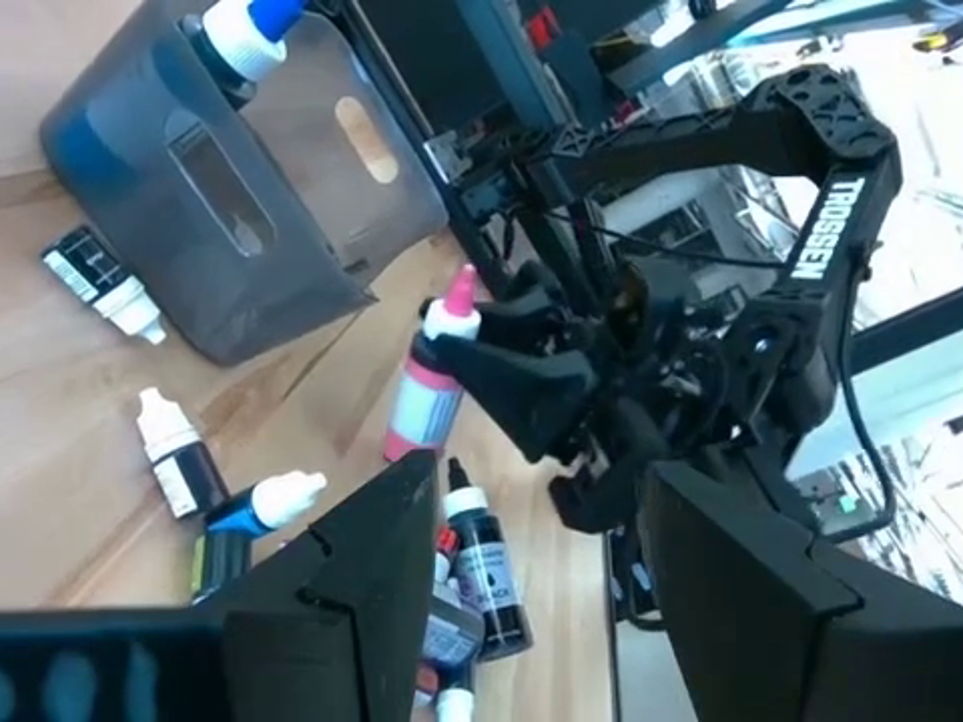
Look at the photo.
does the gripper need to shift right to line up with the small dark food coloring bottle at column 482, row 568
A) Yes
B) No
=> B)
What side-to-side motion aligns the claw with the white cap at column 285, row 494?
A) left 7.0 cm
B) right 7.0 cm
=> A)
If the gripper moves 40 cm in the direction it points, is it still short of the small dark food coloring bottle at column 482, row 568, or not?
A) No
B) Yes
=> A)
Tell me the distance from the viewpoint to the white cap at column 285, row 494.
A) 37.5 cm
B) 72.9 cm
C) 141.4 cm
D) 19.3 cm
=> D)
you need to point at the small dark food coloring bottle at column 482, row 568 - up or down in your camera picture?
A) down
B) up
=> A)
I want to point straight at the white cap at column 285, row 494. In my camera view, up or down?
A) down
B) up
=> A)
